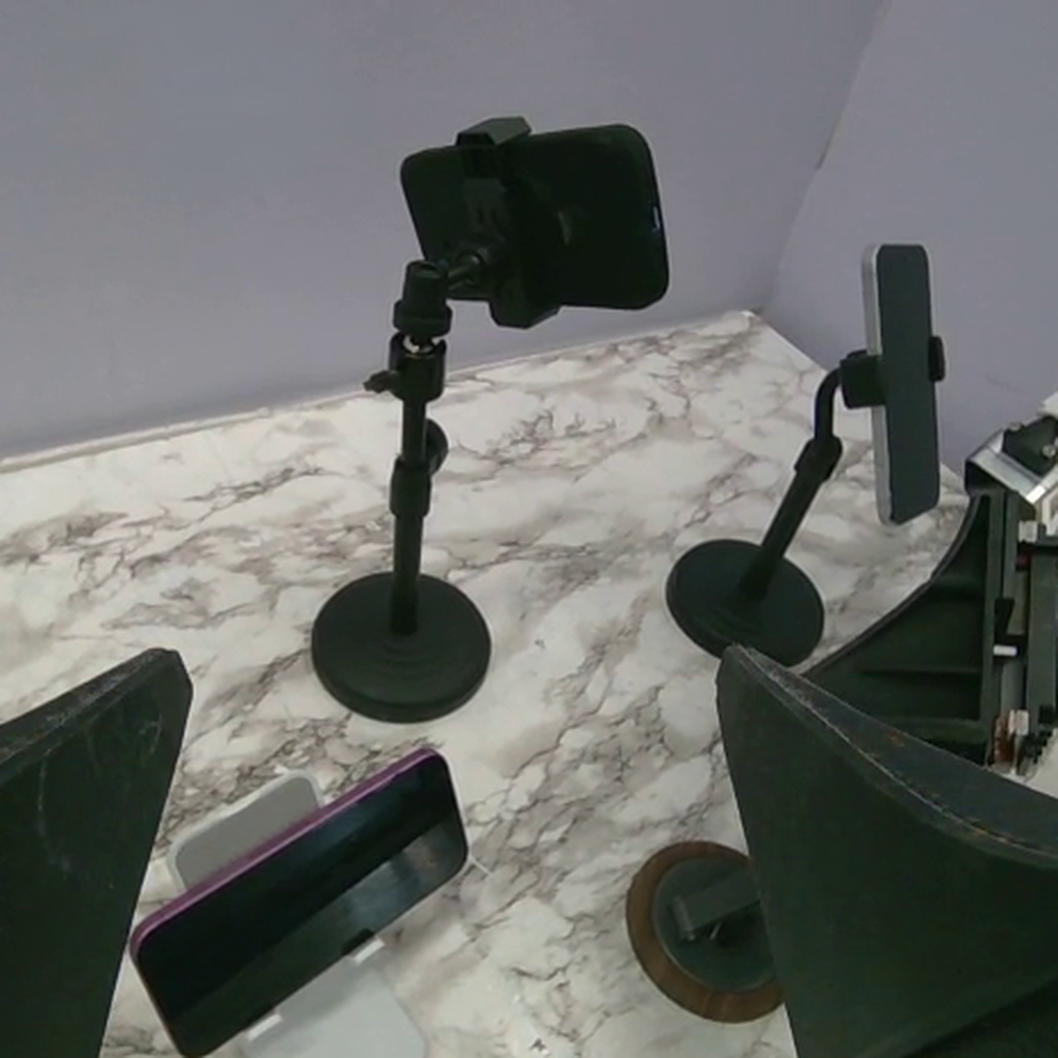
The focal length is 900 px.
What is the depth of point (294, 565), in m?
0.61
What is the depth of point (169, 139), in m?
0.55
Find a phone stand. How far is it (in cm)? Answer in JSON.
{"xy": [340, 1034], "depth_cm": 40.2}
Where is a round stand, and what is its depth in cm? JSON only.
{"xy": [390, 676], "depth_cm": 53.3}
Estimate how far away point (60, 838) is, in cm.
10.5
